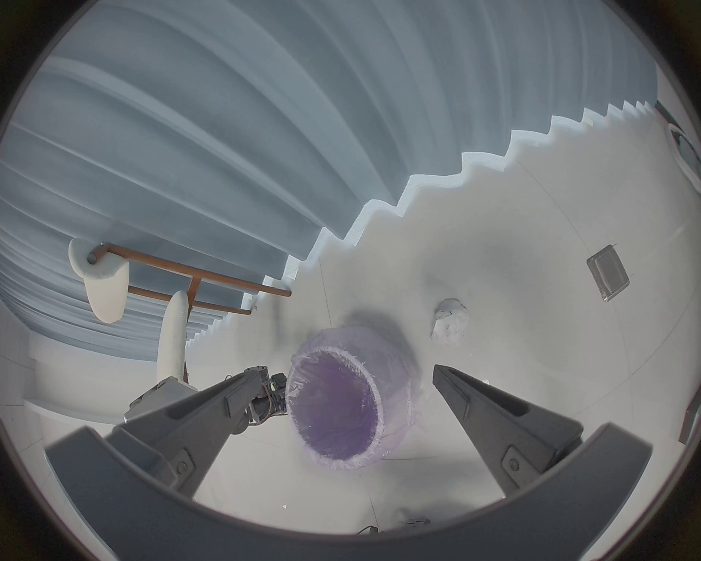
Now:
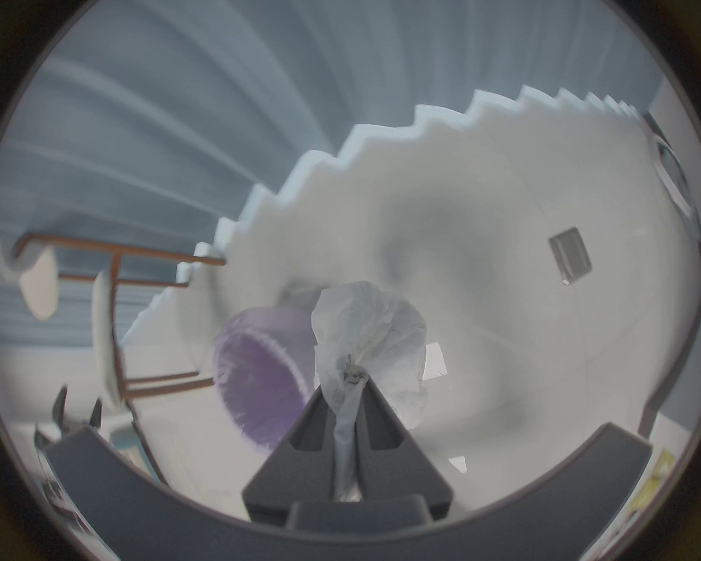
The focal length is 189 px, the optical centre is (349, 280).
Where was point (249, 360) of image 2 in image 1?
[319, 379]
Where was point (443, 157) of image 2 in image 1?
[486, 199]
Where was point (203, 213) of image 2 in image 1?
[275, 251]
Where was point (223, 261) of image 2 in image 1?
[289, 292]
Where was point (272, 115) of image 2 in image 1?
[340, 170]
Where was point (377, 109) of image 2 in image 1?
[427, 162]
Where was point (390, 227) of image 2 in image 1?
[444, 266]
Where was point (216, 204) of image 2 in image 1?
[288, 244]
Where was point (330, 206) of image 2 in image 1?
[390, 248]
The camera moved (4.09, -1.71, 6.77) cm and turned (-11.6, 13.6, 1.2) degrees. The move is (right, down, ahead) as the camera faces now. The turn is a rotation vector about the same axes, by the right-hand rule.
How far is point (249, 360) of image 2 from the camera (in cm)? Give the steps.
In image 1: (319, 379)
Lens distortion: too large to triangulate
Depth by eye ≈ 33.1 cm
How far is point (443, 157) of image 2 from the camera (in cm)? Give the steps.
In image 1: (486, 199)
Lens distortion: too large to triangulate
Depth by eye ≈ 39.7 cm
